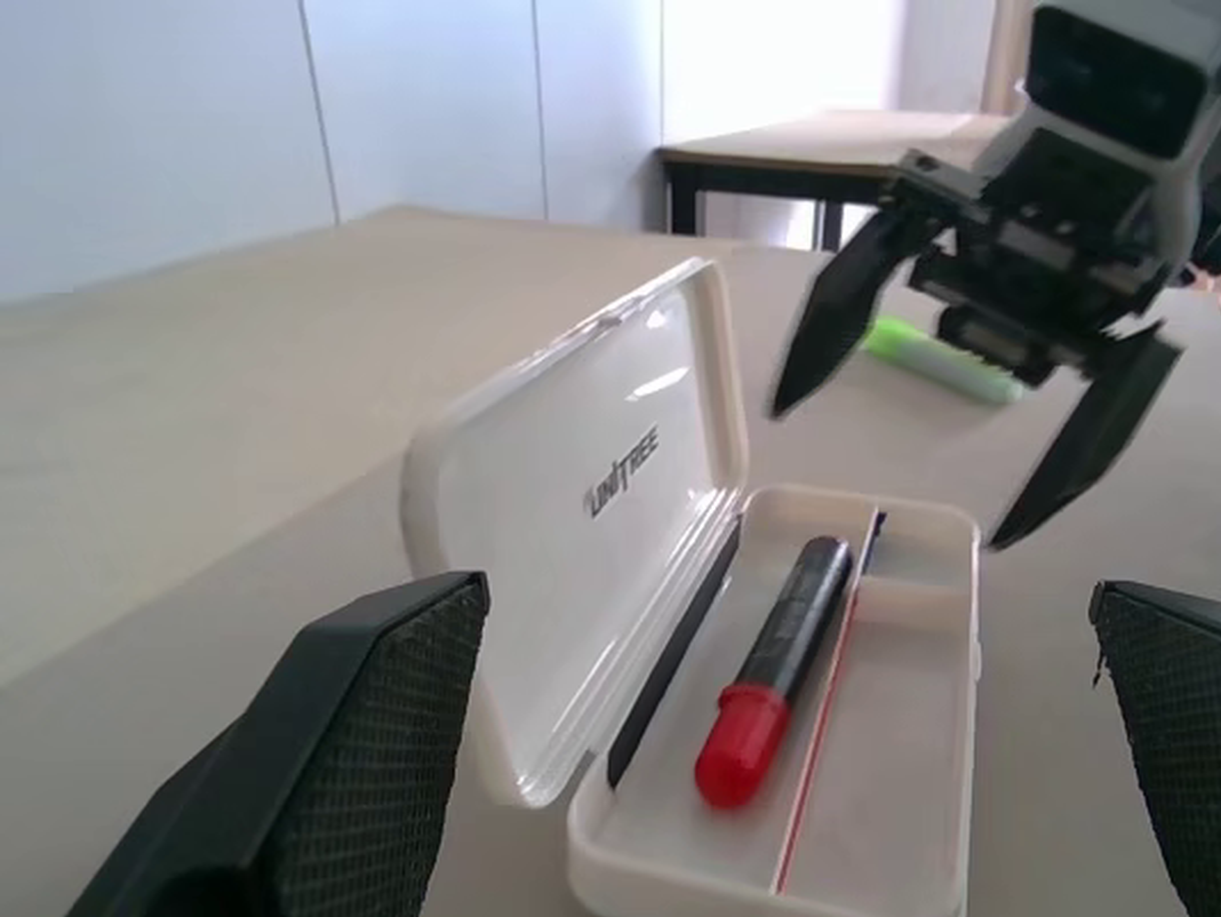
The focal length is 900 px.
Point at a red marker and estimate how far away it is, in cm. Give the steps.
Position in the image: (755, 719)
Opposite edges: (747, 661), (802, 683)
Size in pixels = √((802 − 747)² + (683 − 661)²) = 59 px
Real size ≈ 1.7 cm
Depth = focal length × real size ÷ size in pixels = 900 × 1.7 ÷ 59 = 25.9 cm
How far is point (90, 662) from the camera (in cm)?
30.1
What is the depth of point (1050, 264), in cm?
24.6
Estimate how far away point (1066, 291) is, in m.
0.248
